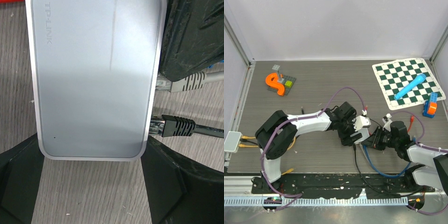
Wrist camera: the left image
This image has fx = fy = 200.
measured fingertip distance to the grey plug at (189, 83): 0.077 meters
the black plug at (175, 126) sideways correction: right by 0.056 meters
